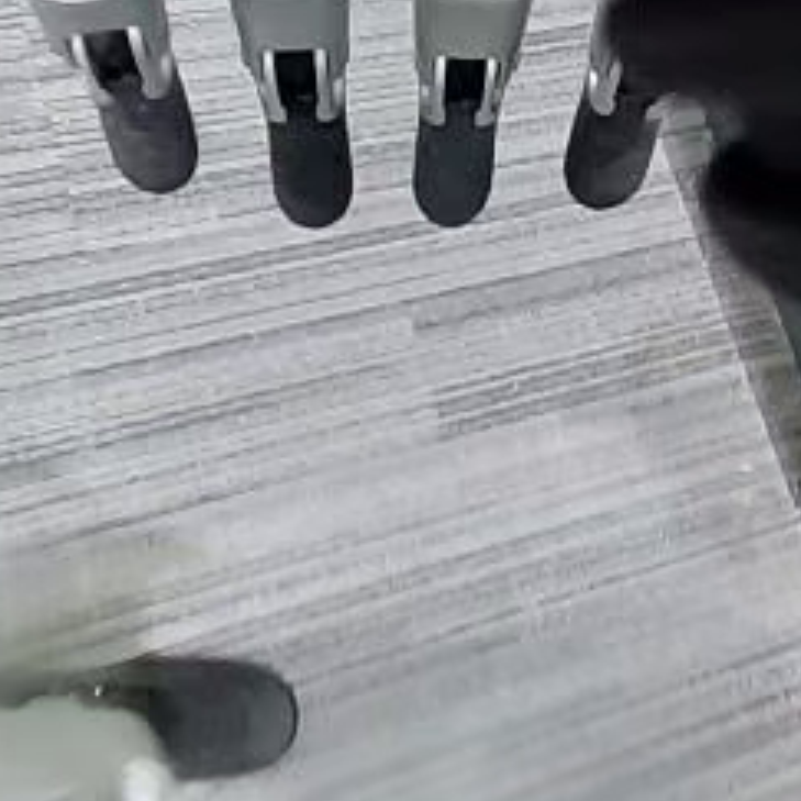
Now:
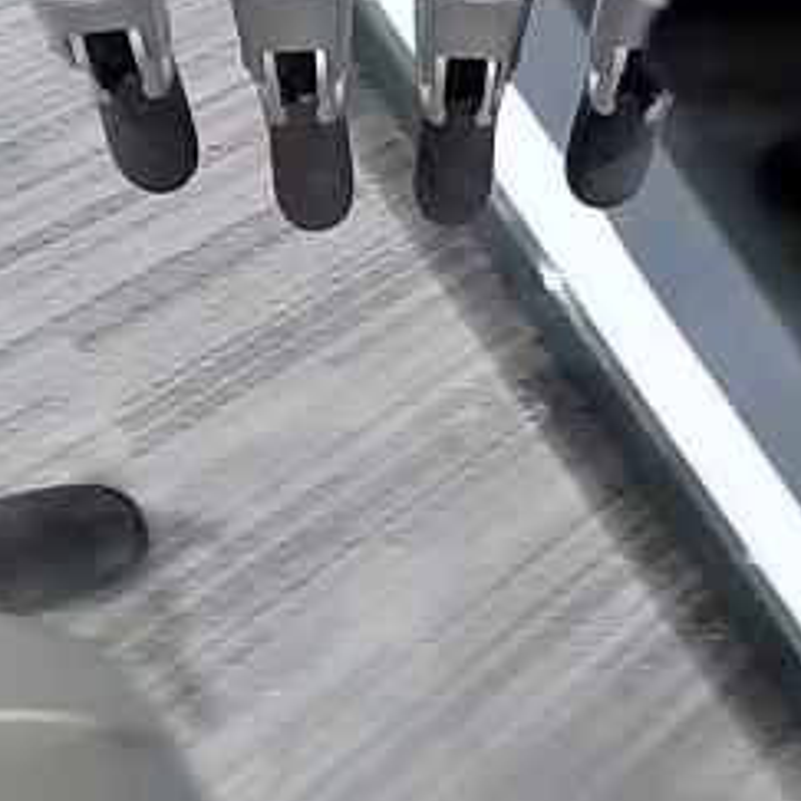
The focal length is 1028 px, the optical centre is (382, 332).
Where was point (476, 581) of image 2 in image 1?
[716, 655]
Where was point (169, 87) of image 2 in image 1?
on the gripper
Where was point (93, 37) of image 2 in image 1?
on the gripper
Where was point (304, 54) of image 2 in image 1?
on the gripper
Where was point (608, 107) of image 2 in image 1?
on the gripper
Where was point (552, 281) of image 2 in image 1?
out of view
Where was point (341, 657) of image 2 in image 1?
[579, 682]
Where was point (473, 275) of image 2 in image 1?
[775, 372]
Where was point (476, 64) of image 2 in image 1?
on the gripper
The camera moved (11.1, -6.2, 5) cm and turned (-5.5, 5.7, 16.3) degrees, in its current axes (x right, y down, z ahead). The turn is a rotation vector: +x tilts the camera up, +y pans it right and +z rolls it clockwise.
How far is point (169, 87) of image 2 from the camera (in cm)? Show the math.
Same point in image 1: it moves with the camera, so can't triangulate
Depth by eye ≈ 15.7 cm
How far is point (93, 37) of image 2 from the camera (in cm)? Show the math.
Same point in image 1: it moves with the camera, so can't triangulate
Depth by eye ≈ 13.9 cm
